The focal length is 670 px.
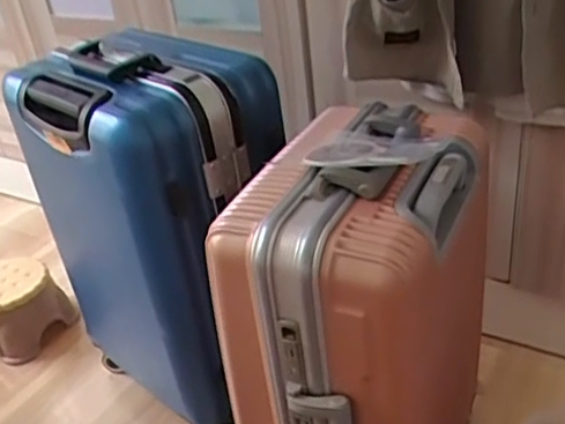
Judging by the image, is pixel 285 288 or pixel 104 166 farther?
pixel 104 166

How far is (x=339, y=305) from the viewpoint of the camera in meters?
0.70

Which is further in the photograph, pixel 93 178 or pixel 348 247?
pixel 93 178

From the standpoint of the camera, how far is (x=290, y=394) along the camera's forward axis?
790 millimetres

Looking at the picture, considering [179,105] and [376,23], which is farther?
[376,23]

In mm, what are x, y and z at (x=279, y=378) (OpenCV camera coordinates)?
(-4, 197, 793)

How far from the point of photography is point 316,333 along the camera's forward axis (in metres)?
0.73

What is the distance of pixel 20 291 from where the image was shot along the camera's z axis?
1553 millimetres

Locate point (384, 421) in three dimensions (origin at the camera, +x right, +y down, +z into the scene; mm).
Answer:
(122, 252, 806)

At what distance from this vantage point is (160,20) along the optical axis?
5.130ft

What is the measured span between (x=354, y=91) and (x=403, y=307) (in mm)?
734

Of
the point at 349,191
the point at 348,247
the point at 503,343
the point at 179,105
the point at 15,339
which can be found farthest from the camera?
the point at 15,339

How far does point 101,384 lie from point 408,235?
3.503ft

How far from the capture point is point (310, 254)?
70.5 centimetres

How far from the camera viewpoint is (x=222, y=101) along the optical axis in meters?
0.97

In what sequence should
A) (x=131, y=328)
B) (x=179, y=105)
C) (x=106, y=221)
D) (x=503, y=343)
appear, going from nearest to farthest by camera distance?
(x=179, y=105) < (x=106, y=221) < (x=131, y=328) < (x=503, y=343)

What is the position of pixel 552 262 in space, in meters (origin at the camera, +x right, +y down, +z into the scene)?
(0.515, 0.097, 1.289)

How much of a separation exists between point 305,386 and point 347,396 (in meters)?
0.05

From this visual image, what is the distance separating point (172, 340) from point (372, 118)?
0.50 m

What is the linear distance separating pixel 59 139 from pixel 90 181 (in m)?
0.08

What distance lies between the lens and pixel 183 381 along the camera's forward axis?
114.4 cm

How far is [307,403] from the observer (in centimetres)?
77.4

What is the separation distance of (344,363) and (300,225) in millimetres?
162
